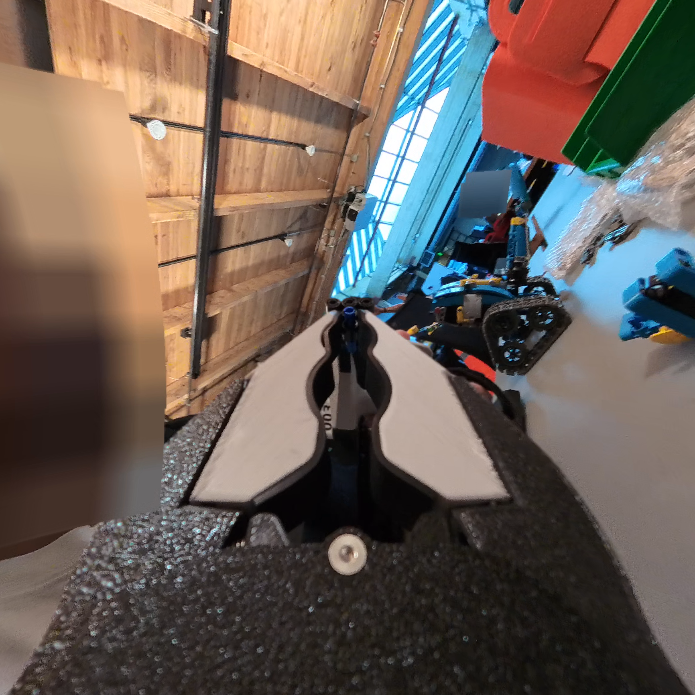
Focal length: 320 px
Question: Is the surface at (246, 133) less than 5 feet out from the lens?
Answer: no

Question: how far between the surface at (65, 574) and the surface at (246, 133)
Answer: around 13.2 feet

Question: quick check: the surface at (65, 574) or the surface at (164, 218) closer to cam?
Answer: the surface at (65, 574)

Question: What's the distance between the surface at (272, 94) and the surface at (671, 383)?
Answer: around 14.0 feet

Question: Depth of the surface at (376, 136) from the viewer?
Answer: around 15.6 feet

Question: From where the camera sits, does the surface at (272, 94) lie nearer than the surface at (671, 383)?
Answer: no

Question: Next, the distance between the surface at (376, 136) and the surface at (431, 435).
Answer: around 18.5 feet

